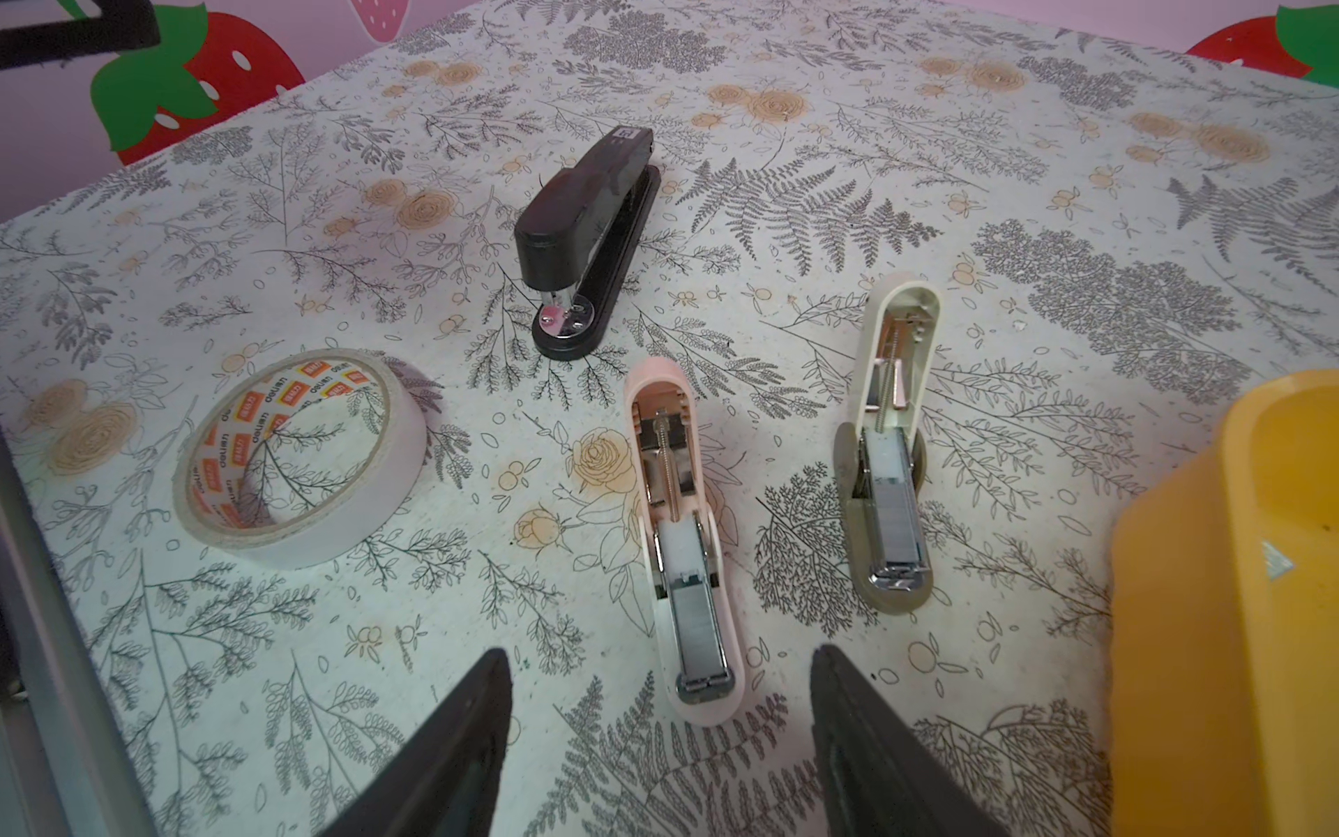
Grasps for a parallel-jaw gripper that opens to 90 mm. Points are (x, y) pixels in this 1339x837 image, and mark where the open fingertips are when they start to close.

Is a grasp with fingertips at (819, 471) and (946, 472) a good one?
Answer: Yes

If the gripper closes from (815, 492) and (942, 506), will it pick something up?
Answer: Yes

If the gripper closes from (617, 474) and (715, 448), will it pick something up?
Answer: Yes

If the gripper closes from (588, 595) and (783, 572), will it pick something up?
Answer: Yes

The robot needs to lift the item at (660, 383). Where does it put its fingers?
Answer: [[616, 577], [750, 550]]

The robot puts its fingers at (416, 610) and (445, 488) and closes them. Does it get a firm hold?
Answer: No

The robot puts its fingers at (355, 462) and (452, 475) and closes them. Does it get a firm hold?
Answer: Yes

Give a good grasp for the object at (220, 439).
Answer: [[204, 577], [275, 506]]

